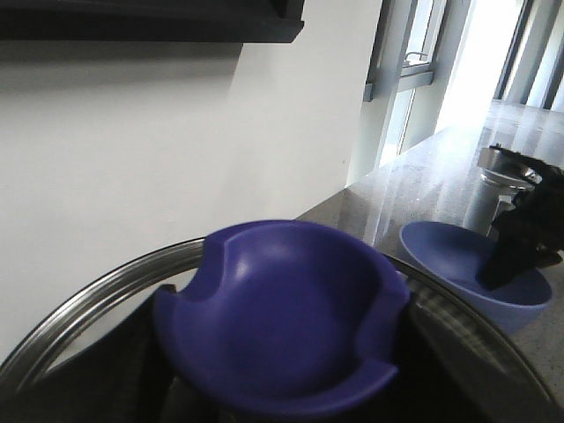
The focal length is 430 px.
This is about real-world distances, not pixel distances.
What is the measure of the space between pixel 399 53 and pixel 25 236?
1490mm

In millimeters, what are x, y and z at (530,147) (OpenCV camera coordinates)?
(766, -143, 1358)

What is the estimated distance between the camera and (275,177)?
2.078 feet

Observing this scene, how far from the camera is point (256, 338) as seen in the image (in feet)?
0.322

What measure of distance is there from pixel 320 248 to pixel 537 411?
61mm

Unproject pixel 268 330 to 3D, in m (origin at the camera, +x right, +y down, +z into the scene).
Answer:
(-0.003, 0.032, 0.100)

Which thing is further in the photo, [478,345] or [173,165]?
[173,165]

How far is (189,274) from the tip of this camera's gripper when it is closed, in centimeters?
7.1

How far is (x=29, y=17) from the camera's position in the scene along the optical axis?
232 millimetres

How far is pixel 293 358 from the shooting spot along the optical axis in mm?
95

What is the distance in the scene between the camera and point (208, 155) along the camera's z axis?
49.0 cm

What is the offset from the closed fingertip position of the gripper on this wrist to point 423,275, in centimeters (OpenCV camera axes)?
(5.5, -0.1, 5.3)

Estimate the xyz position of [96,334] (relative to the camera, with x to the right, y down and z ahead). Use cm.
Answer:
(-3.6, 2.7, 8.4)

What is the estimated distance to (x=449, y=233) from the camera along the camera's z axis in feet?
1.771

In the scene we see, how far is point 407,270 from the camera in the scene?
170 mm

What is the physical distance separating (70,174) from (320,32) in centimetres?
40.1

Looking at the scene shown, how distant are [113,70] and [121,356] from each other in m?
0.316

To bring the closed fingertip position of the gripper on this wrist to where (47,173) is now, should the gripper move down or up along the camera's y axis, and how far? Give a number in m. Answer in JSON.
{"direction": "up", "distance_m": 0.049}

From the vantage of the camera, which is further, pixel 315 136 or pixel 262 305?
pixel 315 136

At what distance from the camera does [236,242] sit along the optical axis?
0.372 feet

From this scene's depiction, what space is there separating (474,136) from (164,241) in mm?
1223

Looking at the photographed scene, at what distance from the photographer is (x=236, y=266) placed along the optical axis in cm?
11.0

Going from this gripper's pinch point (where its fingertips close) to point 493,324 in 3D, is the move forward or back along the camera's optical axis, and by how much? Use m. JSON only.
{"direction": "forward", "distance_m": 0.034}

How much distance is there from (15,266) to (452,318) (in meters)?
0.345

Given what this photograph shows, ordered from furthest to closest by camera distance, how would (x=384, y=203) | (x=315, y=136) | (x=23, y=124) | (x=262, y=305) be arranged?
(x=384, y=203) → (x=315, y=136) → (x=23, y=124) → (x=262, y=305)

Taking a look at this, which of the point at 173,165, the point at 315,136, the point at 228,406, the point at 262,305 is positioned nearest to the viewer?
the point at 228,406

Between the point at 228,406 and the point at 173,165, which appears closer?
the point at 228,406
